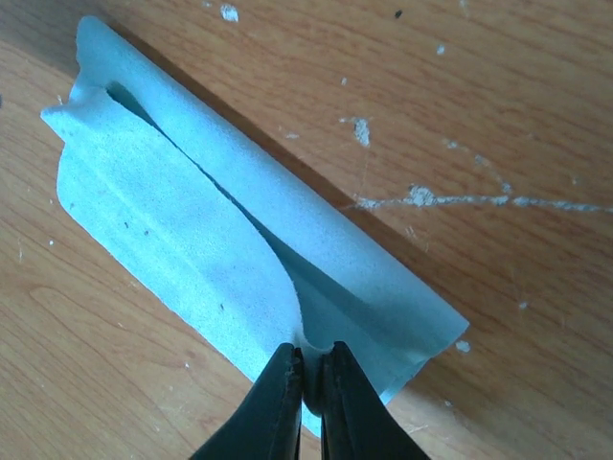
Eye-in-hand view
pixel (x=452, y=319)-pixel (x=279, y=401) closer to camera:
pixel (x=279, y=401)
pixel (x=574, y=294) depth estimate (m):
0.080
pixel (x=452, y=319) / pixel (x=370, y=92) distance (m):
0.056
